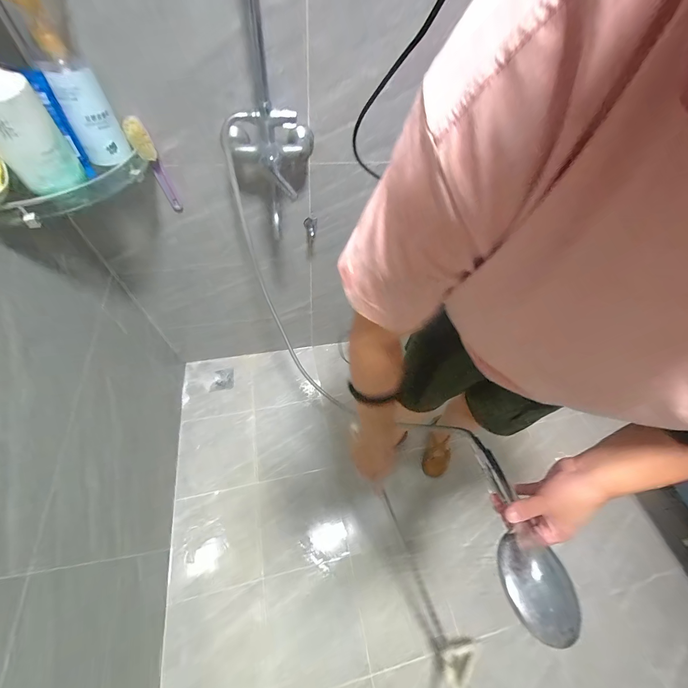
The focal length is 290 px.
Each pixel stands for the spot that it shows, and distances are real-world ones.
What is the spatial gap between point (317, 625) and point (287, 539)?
0.870 feet

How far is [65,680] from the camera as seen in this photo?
93.3 centimetres

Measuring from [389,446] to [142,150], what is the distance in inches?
48.83

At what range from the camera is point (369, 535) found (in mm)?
1099

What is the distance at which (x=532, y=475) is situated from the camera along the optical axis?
1.246 meters

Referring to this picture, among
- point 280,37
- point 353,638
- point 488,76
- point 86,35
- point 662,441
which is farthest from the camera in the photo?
point 353,638

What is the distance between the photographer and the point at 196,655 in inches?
35.01

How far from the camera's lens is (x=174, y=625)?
91.0 centimetres

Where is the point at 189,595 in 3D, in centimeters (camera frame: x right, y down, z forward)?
(-50.9, 82.7, 95.4)

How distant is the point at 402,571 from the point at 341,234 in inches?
46.84

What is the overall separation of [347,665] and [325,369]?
104.8cm

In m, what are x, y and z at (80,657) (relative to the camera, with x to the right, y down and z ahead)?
(-0.894, 1.065, 0.983)

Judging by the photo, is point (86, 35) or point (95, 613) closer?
point (86, 35)

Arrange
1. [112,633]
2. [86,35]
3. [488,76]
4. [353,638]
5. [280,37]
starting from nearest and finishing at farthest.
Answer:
[488,76], [86,35], [280,37], [353,638], [112,633]

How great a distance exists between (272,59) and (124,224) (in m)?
0.517

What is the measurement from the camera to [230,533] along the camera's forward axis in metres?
1.067

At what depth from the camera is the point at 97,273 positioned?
2.653ft

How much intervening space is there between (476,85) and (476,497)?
1341mm

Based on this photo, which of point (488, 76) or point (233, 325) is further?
point (233, 325)

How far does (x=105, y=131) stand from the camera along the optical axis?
0.532 metres

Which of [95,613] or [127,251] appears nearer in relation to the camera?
[127,251]

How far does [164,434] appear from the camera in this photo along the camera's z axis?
1.362 m

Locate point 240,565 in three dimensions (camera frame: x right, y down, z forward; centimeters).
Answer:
(-36.2, 77.5, 101.3)
